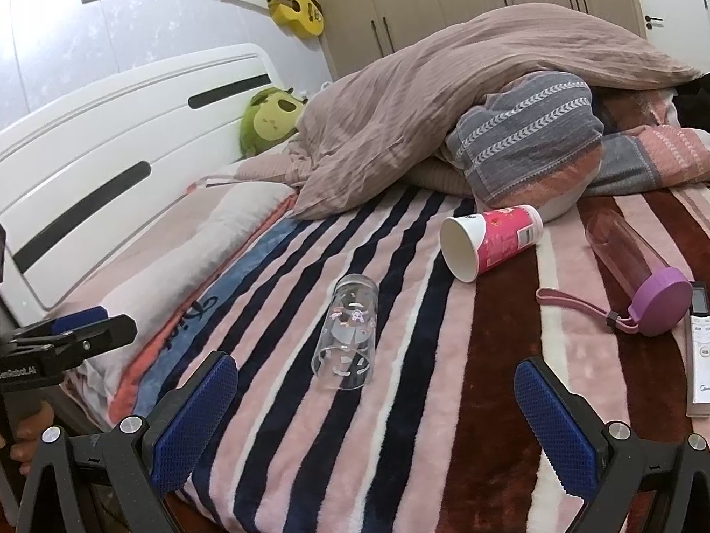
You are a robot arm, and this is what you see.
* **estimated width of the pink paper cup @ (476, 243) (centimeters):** 6.5
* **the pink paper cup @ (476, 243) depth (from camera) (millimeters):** 356
